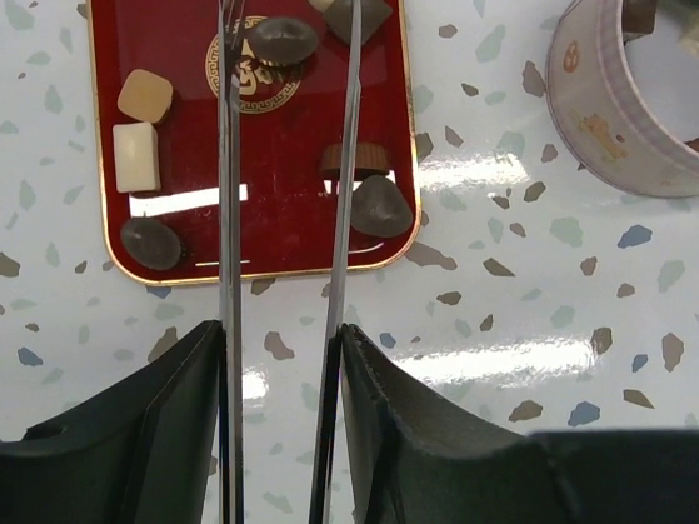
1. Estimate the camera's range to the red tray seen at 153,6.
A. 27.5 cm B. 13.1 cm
A
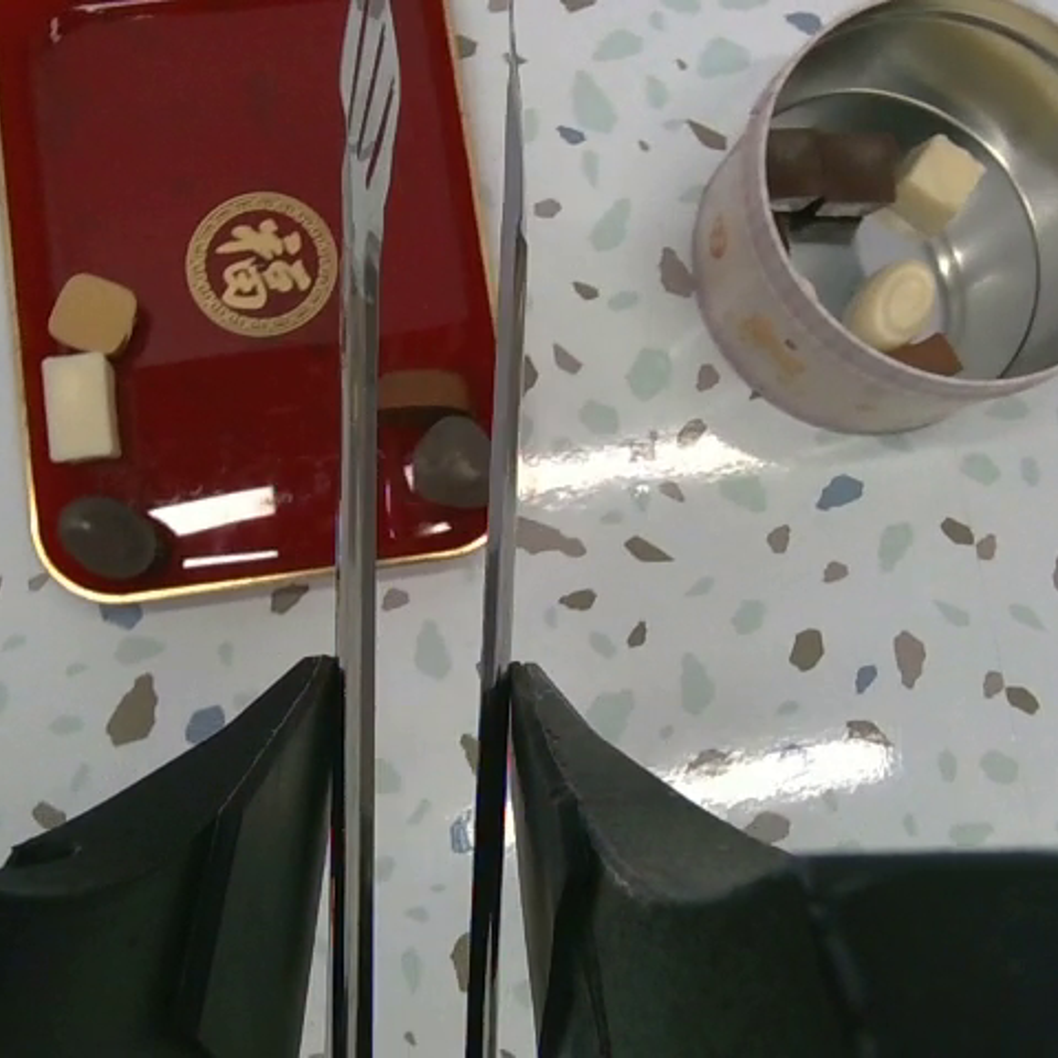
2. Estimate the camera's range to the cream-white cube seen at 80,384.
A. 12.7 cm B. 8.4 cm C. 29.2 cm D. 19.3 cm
C
